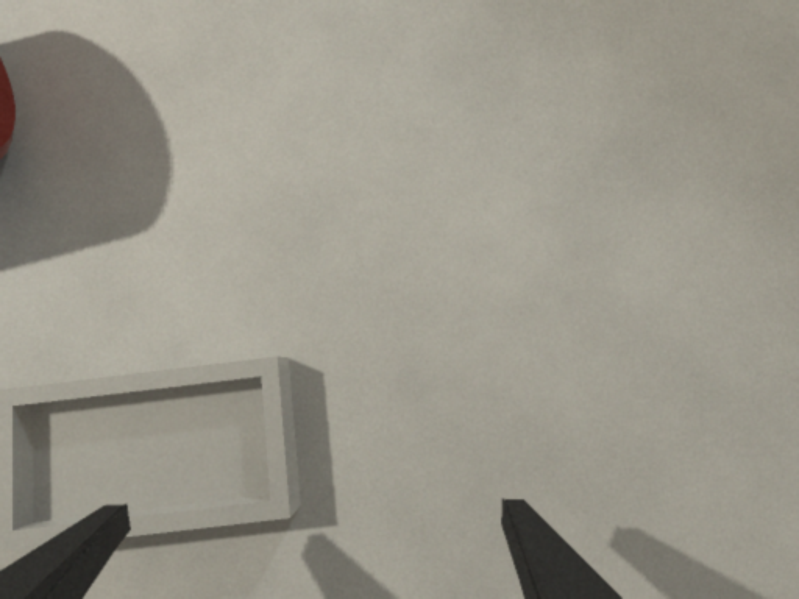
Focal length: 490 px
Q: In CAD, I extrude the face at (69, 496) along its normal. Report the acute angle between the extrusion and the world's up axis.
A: Approx. 0 degrees
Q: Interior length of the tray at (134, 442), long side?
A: Approx. 75 millimeters
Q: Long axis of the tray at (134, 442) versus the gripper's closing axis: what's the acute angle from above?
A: Approx. 6 degrees
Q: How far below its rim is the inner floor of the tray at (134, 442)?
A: Approx. 8 millimeters
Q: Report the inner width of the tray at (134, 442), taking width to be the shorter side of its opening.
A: Approx. 36 millimeters
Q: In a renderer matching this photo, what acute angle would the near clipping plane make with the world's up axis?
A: Approx. 81 degrees
